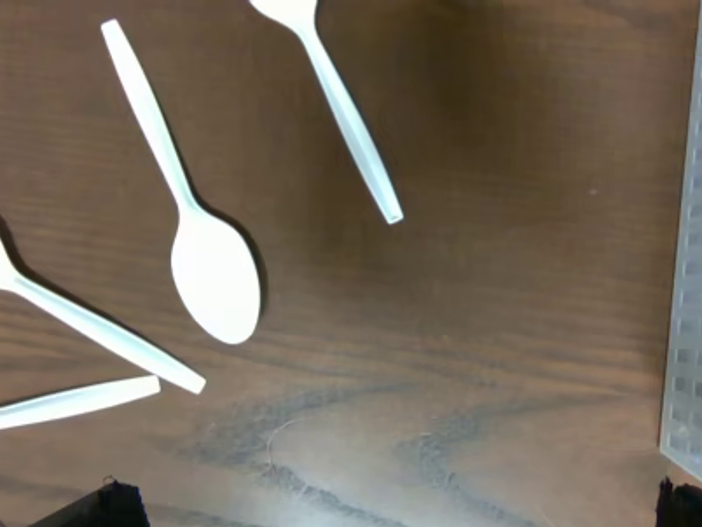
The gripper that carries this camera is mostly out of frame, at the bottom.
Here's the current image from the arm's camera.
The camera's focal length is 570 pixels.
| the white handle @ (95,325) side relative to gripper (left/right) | Left. |
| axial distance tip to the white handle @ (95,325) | 7 in. |
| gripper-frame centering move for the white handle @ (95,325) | Left by 6 in / down by 2 in. |
